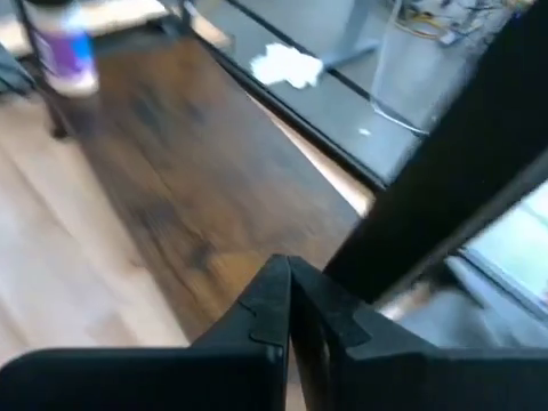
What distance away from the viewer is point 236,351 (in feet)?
0.115

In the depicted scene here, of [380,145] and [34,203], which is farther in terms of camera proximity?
[380,145]

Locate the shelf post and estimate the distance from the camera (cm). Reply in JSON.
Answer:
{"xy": [475, 171], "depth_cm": 6.3}

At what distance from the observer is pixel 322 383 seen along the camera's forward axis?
7.0 cm

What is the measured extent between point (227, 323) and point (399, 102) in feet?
7.769

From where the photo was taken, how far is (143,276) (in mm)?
402

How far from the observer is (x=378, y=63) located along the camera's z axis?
244.5 cm

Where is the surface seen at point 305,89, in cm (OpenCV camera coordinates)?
(17.3, -65.0, 209.4)

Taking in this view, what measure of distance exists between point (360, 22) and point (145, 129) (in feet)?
6.965

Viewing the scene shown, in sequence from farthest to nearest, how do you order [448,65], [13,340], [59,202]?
[448,65] > [59,202] > [13,340]

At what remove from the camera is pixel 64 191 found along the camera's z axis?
443 mm

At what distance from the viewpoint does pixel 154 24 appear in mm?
673

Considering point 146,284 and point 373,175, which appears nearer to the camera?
point 146,284

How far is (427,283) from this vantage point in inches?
18.07

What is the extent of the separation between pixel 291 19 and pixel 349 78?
638 mm

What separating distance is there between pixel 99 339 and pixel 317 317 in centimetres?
35.2

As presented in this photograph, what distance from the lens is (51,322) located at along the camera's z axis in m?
0.352

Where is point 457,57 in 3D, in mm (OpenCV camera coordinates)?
(1315, -1066, 2733)
